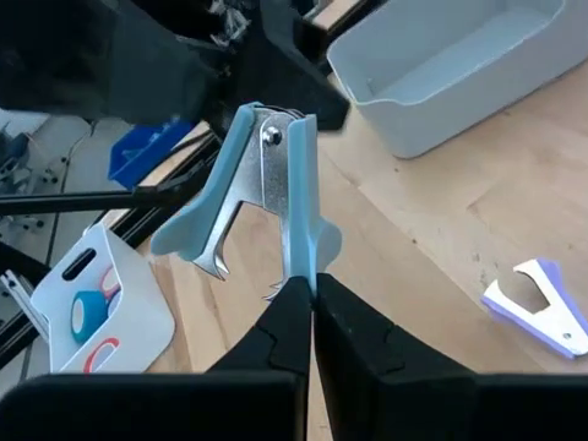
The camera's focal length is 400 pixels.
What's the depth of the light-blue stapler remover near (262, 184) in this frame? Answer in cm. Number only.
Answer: 10.1
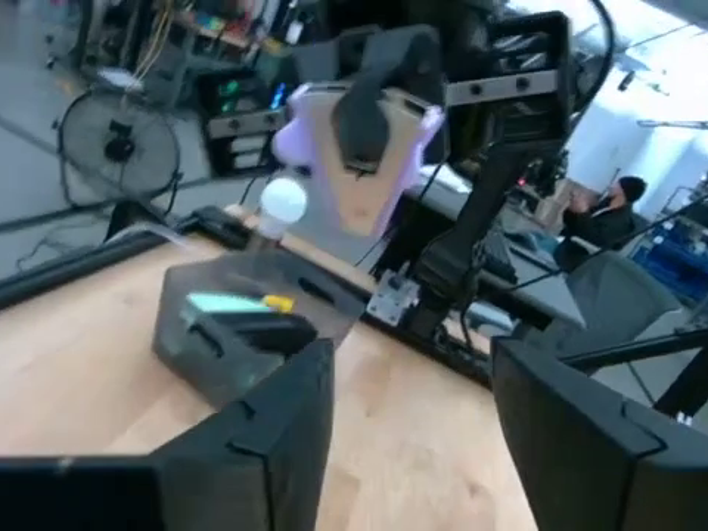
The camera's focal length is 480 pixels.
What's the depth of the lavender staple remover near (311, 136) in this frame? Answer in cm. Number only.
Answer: 15.4
